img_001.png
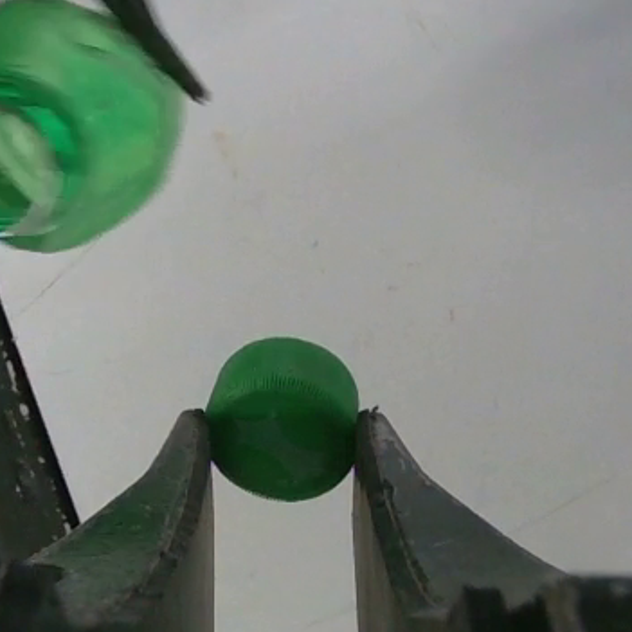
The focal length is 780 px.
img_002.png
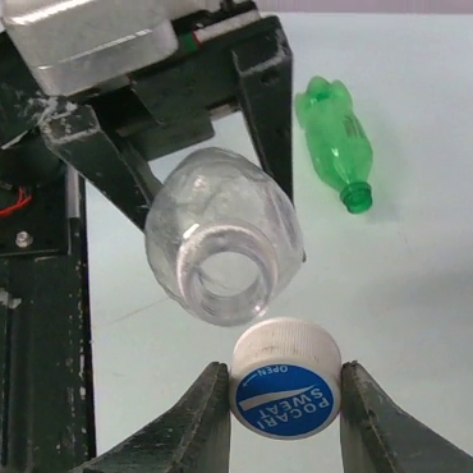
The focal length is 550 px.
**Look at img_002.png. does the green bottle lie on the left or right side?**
Right.

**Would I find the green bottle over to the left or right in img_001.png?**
Left.

